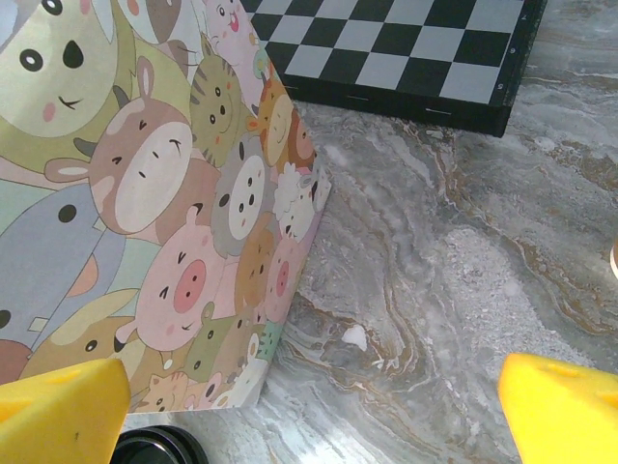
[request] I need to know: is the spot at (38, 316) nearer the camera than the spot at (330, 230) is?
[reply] Yes.
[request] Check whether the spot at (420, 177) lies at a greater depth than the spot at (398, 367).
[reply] Yes.
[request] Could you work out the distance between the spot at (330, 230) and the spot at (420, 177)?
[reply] About 0.10 metres.
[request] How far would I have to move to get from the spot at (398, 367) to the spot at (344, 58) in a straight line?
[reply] About 0.29 metres.
